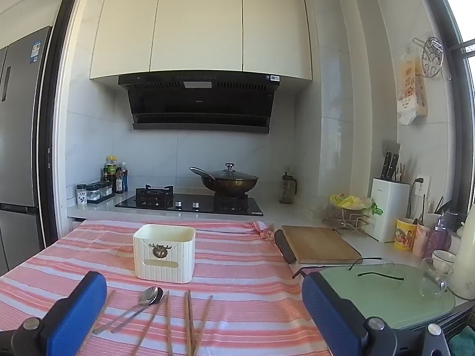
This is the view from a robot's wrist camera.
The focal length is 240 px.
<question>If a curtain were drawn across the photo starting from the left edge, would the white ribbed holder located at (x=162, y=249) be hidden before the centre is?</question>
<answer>yes</answer>
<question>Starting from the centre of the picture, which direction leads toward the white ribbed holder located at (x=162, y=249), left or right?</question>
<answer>left</answer>
